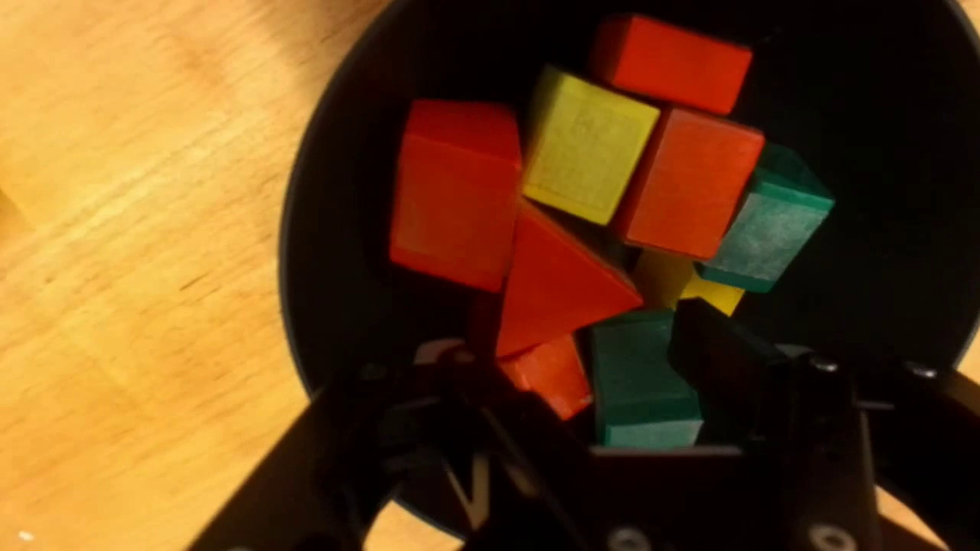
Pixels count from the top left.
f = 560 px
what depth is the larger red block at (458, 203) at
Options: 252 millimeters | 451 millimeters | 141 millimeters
141 millimeters
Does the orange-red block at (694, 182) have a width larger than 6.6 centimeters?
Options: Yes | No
No
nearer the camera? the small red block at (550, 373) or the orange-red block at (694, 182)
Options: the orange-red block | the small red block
the orange-red block
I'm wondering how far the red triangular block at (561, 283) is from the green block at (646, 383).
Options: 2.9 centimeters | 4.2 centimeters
4.2 centimeters
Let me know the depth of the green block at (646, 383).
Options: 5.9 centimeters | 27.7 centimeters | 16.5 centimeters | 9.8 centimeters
16.5 centimeters
